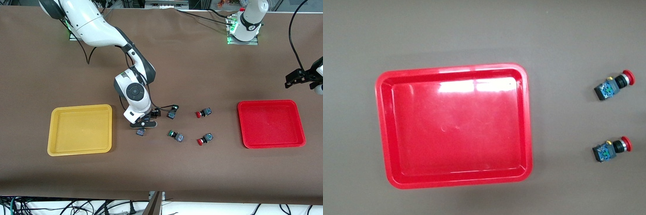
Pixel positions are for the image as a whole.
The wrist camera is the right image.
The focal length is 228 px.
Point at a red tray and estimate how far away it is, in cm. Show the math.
Pixel: (383, 126)
Edges: (381, 131), (530, 121)
Apparent size = sqrt((530 - 381)**2 + (131 - 121)**2) = 149 px
Real size ~ 33.2 cm
Depth = focal length * real size / apparent size = 228 * 33.2 / 149 = 50.8 cm
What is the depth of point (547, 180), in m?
0.552
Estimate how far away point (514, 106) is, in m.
0.528
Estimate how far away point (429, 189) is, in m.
0.550
